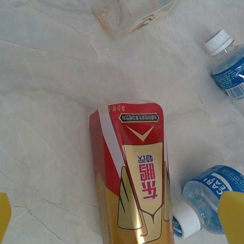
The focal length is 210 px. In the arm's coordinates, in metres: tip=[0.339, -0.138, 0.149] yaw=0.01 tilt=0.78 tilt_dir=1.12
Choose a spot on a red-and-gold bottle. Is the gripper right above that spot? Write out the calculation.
Red-and-gold bottle: pixel (131, 177)
Going straight down, the gripper lands at: (61, 187)
Error right in the picture ~ 0.044 m
Error up in the picture ~ 0.010 m
Picture right, in the arm's axes = (cos(yaw), sin(yaw)) = (cos(0.01), sin(0.01)) = (1.000, 0.010)
Picture up, in the arm's axes = (-sin(yaw), cos(yaw)) = (-0.010, 1.000)
Move = error right * picture right + error up * picture up = 0.044 * (1.000, 0.010) + 0.010 * (-0.010, 1.000) = (0.044, 0.010) m
Target = tip + move = (0.339, -0.138) + (0.044, 0.010) = (0.383, -0.128) m
Distance to move = sqrt(0.044**2 + 0.010**2) = 0.045 m
Lined up (within 0.02 m)? 0.045 >= 0.02, so no
